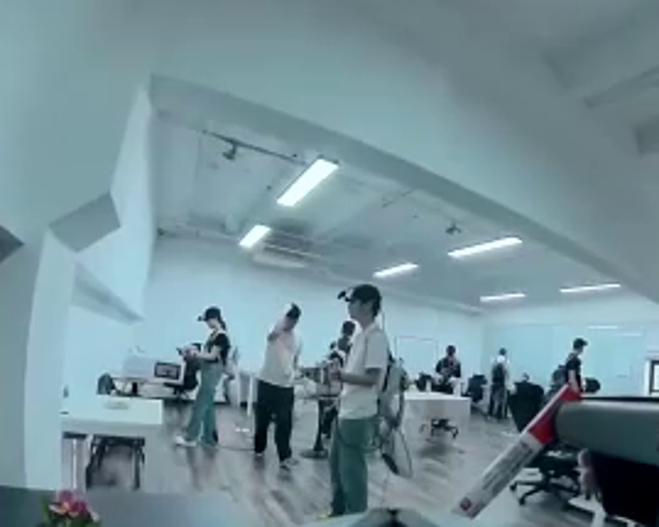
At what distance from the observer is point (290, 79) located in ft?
5.064

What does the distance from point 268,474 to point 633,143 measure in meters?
5.002

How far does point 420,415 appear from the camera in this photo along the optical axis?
4.329 meters

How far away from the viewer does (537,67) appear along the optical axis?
2384 mm

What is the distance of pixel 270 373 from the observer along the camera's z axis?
12.605ft

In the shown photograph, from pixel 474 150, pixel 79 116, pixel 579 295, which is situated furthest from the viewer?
pixel 579 295

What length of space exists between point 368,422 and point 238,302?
389.1 cm

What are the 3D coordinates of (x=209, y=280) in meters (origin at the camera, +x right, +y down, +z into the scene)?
(-1.884, 0.241, 5.778)

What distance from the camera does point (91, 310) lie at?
272.6 cm

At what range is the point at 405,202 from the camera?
15.053 feet

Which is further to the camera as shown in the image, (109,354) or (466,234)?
(466,234)

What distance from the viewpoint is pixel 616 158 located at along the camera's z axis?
2775mm

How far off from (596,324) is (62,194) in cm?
560.2

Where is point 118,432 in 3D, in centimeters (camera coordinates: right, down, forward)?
(-113.4, 84.2, 171.7)

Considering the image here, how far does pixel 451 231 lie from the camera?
4561 mm

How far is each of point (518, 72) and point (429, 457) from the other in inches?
163.23

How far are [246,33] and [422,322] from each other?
439.0 centimetres

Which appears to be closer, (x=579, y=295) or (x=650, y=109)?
(x=650, y=109)

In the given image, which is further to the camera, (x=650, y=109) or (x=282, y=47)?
(x=650, y=109)

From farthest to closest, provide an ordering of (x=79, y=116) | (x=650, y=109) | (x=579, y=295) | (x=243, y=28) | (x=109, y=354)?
1. (x=579, y=295)
2. (x=109, y=354)
3. (x=650, y=109)
4. (x=243, y=28)
5. (x=79, y=116)

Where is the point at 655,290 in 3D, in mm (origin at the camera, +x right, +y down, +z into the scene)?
(3321, 162, 2941)

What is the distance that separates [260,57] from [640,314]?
5480 millimetres

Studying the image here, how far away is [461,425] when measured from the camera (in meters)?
4.653
